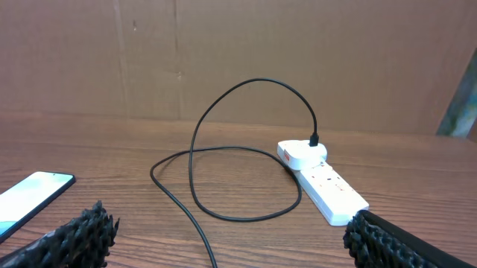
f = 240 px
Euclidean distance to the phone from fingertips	15.8 inches
